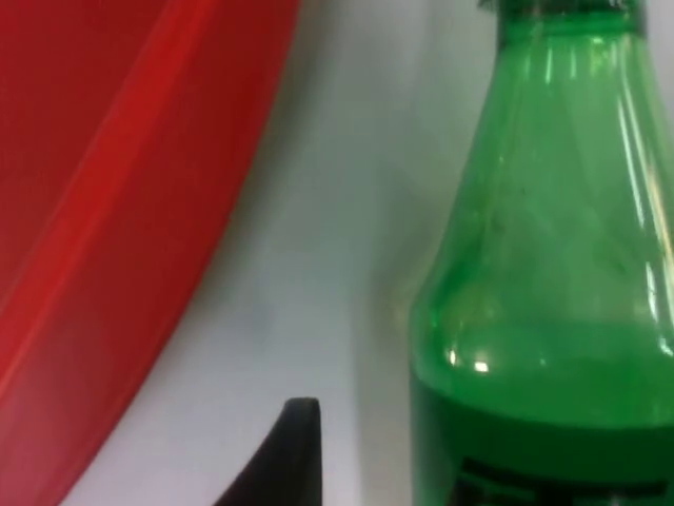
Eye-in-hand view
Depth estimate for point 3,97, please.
0.142 m
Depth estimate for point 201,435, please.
0.160 m
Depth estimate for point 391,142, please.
0.151 m
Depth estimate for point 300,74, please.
0.147 m
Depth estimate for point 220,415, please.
0.160 m
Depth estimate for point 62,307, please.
0.129 m
